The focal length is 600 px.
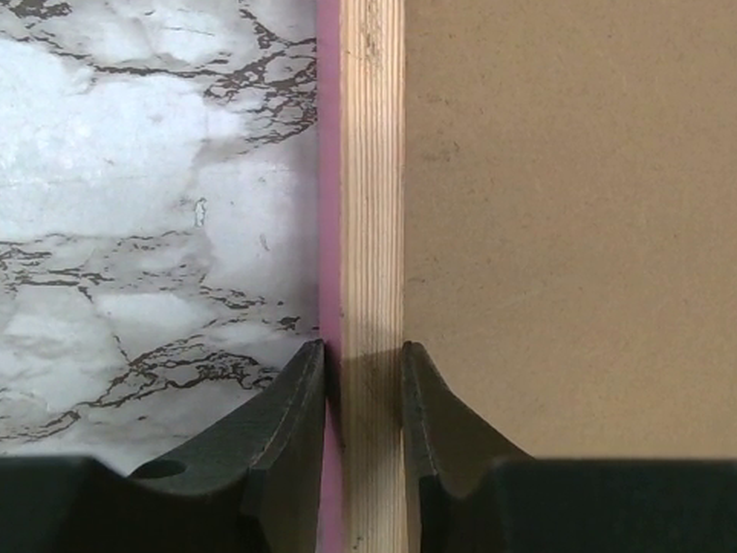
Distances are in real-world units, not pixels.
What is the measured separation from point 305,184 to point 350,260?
26 millimetres

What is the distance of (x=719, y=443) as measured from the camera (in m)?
0.201

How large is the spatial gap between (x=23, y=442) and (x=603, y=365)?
0.508ft

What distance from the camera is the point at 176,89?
137 millimetres

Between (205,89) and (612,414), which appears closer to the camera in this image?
(205,89)

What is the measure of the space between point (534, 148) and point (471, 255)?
0.113ft

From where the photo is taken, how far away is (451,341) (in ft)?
0.526

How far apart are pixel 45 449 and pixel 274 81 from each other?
10.0 centimetres

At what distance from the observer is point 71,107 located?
5.15 inches

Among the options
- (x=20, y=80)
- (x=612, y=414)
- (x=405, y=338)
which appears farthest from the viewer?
(x=612, y=414)

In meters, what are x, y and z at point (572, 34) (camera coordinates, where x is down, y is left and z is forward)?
(-0.067, -0.056, 0.162)

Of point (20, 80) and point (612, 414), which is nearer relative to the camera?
point (20, 80)

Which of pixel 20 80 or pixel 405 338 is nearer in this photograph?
pixel 20 80

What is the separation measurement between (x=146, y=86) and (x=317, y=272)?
0.058 m

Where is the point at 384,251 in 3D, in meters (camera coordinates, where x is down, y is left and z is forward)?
(-0.006, -0.004, 0.140)

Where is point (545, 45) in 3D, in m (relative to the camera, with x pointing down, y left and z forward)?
(-0.063, -0.048, 0.160)

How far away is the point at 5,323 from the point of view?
0.131m

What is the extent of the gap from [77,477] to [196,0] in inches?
4.97

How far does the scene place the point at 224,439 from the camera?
0.286 feet

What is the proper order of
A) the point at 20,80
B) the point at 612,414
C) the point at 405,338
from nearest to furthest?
the point at 20,80, the point at 405,338, the point at 612,414

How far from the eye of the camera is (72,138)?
0.431ft

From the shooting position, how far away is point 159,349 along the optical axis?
0.142 meters

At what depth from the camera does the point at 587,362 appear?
17.7 centimetres
